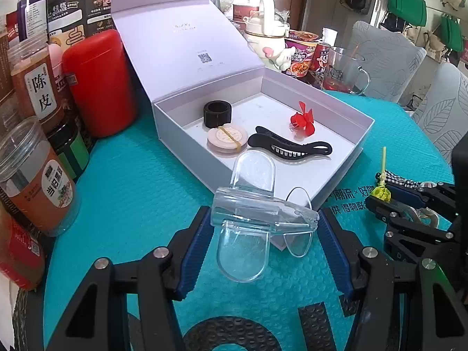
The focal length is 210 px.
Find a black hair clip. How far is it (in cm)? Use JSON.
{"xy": [284, 149], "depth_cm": 27.6}
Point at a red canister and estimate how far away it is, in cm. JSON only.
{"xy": [94, 64], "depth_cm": 19.6}
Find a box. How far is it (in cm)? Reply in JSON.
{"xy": [189, 57], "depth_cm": 29.1}
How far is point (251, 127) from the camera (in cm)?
31.7
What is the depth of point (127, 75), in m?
0.251
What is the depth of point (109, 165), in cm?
23.0
